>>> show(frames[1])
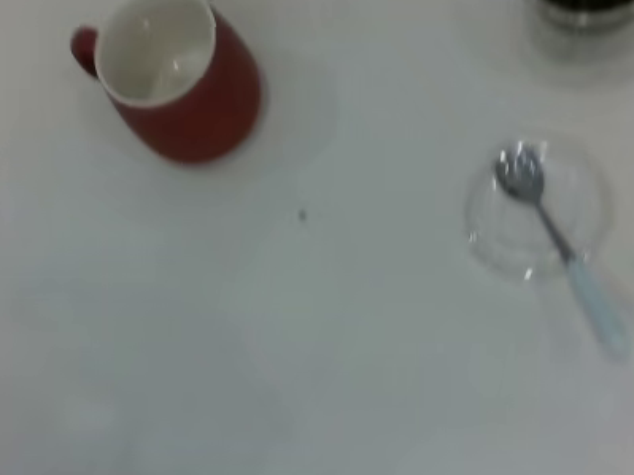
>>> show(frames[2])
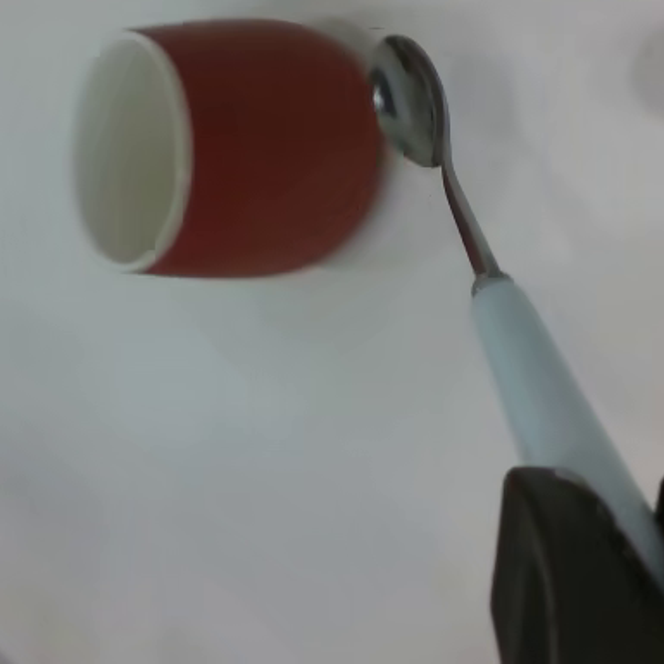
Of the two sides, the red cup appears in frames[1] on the left.
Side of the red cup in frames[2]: left.
